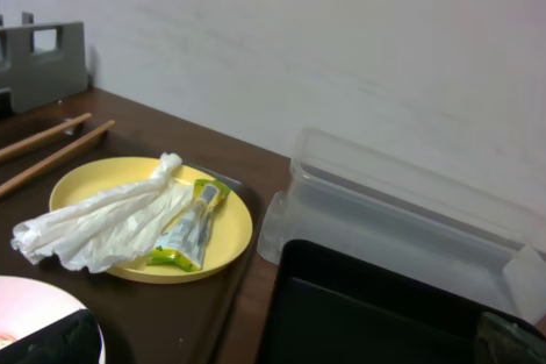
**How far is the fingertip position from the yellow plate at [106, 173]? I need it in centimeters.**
35.4 cm.

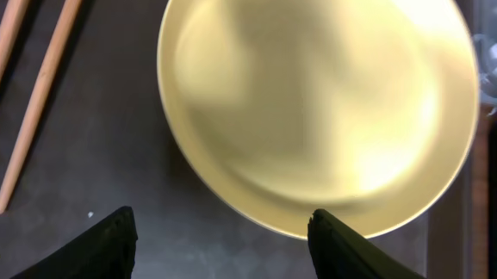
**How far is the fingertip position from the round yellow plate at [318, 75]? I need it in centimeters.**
11.3 cm.

